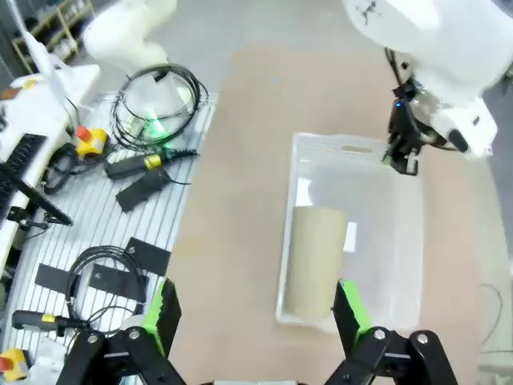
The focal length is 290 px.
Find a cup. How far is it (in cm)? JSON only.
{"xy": [314, 260], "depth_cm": 38.9}
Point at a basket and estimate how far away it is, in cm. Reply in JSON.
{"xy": [337, 145], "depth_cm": 44.7}
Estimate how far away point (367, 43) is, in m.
2.165
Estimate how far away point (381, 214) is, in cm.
51.3
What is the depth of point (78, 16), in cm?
226.0
